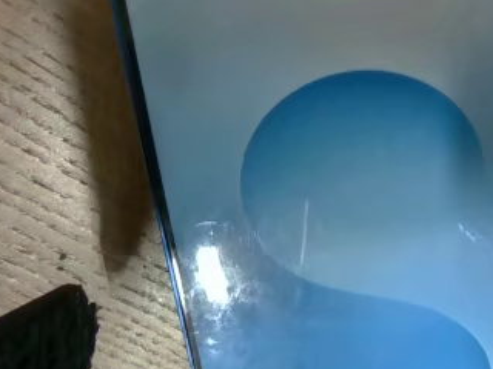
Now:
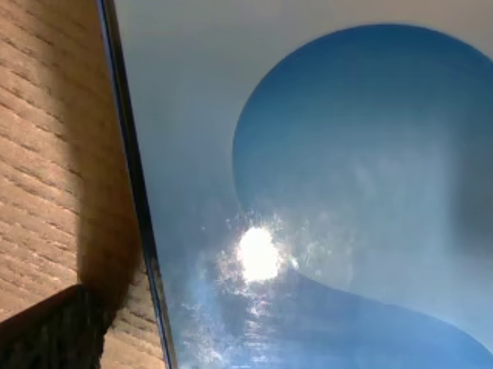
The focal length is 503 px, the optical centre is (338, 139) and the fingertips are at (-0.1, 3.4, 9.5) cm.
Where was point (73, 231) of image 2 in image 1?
[33, 235]
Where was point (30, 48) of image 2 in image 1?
[3, 74]
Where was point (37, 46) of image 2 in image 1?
[10, 73]
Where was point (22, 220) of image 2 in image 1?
out of view
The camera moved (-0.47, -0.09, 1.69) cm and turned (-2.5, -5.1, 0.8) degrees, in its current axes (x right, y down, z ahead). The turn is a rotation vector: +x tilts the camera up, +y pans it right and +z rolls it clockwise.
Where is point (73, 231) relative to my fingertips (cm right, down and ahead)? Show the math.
In image 1: (33, 235)
Lens distortion: small
Without the rotation = (33, 235) rotated by (2.5, 5.1, -0.8) degrees = (94, 212)
Parallax in x = 94 - 73 = 21 px
Pixels from centre = 94 - 338 = -244 px
Depth = (focal length * move right - pixels from centre * move ahead) / parallax = (503 * (-0.47) - (-244) * 1.69) / 21 = (-236.41 - (-412.36)) / 21 = 175.95 / 21 = 8.4 cm
Right of the camera = (x - centre x) * depth / focal length = (73 - 338) * 8.4 / 503 = -4.4 cm
Down from the camera = (y - centre y) * depth / focal length = (231 - 139) * 8.4 / 503 = 1.5 cm
Offset = (right, down, depth) - fingertips = (-4.4, 1.5, 8.4) - (-0.1, 3.4, 9.5) = (-4.3, -1.9, -1.1) cm
Between the fingers? no
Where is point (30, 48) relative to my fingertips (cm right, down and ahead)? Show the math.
In image 1: (3, 74)
Lens distortion: small
Without the rotation = (3, 74) rotated by (2.5, 5.1, -0.8) degrees = (61, 60)
Parallax in x = 61 - 30 = 31 px
Pixels from centre = 61 - 338 = -277 px
Depth = (focal length * move right - pixels from centre * move ahead) / parallax = (503 * (-0.47) - (-277) * 1.69) / 31 = (-236.41 - (-468.13)) / 31 = 231.72 / 31 = 7.5 cm
Right of the camera = (x - centre x) * depth / focal length = (30 - 338) * 7.5 / 503 = -4.6 cm
Down from the camera = (y - centre y) * depth / focal length = (48 - 139) * 7.5 / 503 = -1.4 cm
Offset = (right, down, depth) - fingertips = (-4.6, -1.4, 7.5) - (-0.1, 3.4, 9.5) = (-4.5, -4.8, -2.0) cm
Between the fingers? no
